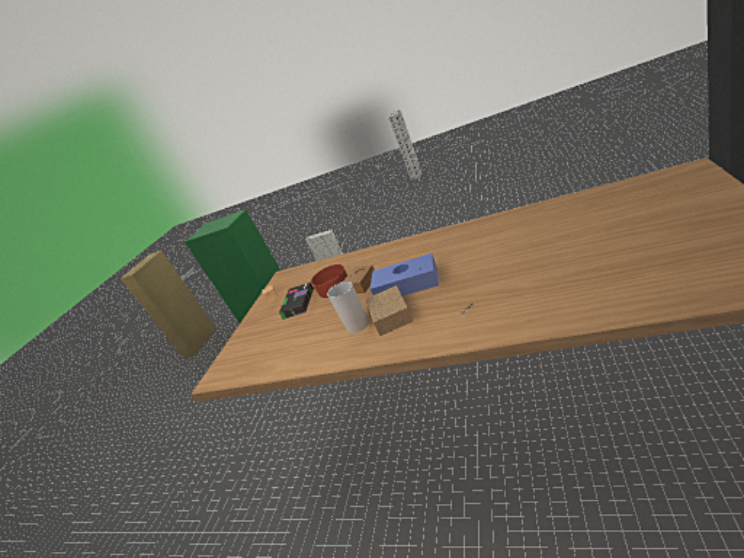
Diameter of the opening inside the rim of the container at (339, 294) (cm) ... 5.8
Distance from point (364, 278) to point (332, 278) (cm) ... 16.5
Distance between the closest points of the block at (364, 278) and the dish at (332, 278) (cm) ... 1.5
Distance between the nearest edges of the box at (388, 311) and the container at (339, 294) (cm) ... 1.2
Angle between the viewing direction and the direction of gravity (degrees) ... 63
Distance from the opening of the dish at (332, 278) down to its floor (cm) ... 3.8
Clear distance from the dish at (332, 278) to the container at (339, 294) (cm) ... 16.0
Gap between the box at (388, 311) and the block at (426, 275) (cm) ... 1.1
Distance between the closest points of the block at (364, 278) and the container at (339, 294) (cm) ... 10.7
